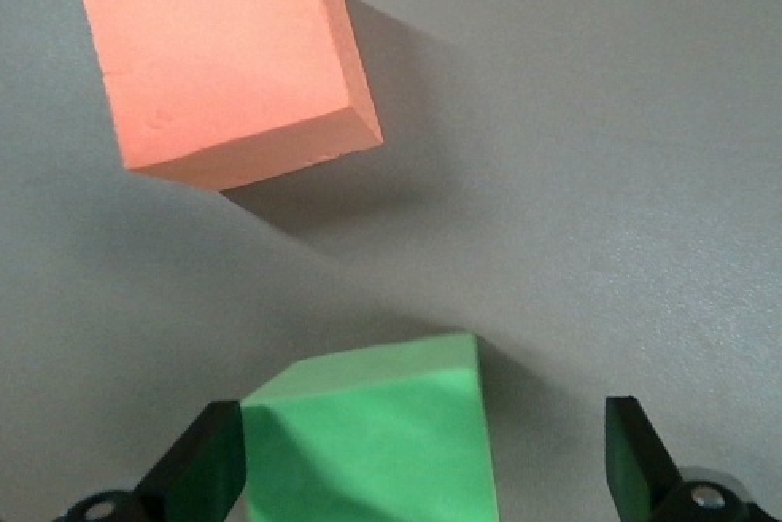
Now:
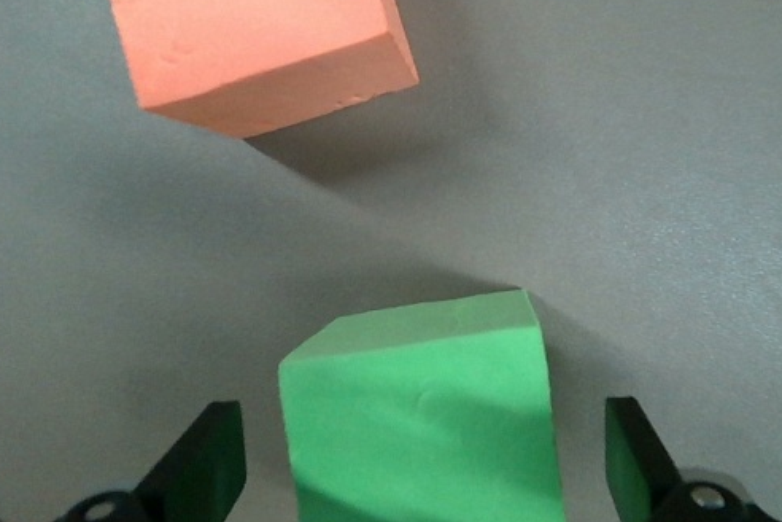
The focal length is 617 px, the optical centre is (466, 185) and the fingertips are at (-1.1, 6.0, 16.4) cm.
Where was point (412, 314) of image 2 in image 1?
[366, 356]
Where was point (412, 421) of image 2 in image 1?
[362, 449]
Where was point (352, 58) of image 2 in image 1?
[317, 126]
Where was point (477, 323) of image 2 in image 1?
[424, 365]
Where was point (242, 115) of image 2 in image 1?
[218, 172]
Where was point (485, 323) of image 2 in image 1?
[431, 365]
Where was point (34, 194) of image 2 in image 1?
[20, 238]
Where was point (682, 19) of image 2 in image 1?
[622, 90]
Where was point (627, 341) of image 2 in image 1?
[570, 384]
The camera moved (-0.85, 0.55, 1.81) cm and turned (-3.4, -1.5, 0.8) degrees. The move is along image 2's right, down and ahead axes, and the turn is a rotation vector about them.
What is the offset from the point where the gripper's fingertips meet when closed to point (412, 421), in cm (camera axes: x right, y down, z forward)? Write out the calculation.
Match in image 1: (362, 449)
Lens distortion: small
With the camera's turn undone = (362, 449) rotated by (3.4, 1.5, -0.8) degrees = (384, 407)
Shift in x = 384 - 412 = -28 px
Pixels from centre = 384 - 466 = -82 px
Depth = (focal length · move right - pixels from centre · move ahead) / shift = (617 · (-0.85) - (-82) · 1.81) / (-28) = (-524.45 - (-148.42)) / (-28) = -376.03 / (-28) = 13.4 cm
Right of the camera = (x - centre x) · depth / focal length = (412 - 466) · 13.4 / 617 = -1.2 cm
Down from the camera = (y - centre y) · depth / focal length = (421 - 185) · 13.4 / 617 = 5.1 cm
From the fingertips = (right, down, depth) - fingertips = (-1.2, 5.1, 13.4) - (-1.1, 6.0, 16.4) = (-0.1, -0.9, -3.0) cm
Would the fingertips close on that exact spot? maybe
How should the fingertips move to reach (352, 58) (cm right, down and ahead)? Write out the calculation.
Match in image 1: (317, 126)
Lens distortion: small
With the camera's turn undone = (317, 126) rotated by (3.4, 1.5, -0.8) degrees = (332, 91)
Shift in y = 91 - 58 = 33 px
Pixels from centre = 91 - 185 = -94 px
Depth = (focal length · move down - pixels from centre · move ahead) / shift = (617 · 0.55 - (-94) · 1.81) / 33 = (339.35 - (-170.14)) / 33 = 509.49 / 33 = 15.4 cm
Right of the camera = (x - centre x) · depth / focal length = (352 - 466) · 15.4 / 617 = -2.8 cm
Down from the camera = (y - centre y) · depth / focal length = (58 - 185) · 15.4 / 617 = -3.2 cm
From the fingertips = (right, down, depth) - fingertips = (-2.8, -3.2, 15.4) - (-1.1, 6.0, 16.4) = (-1.7, -9.2, -1.0) cm
Would the fingertips close on that exact spot? no
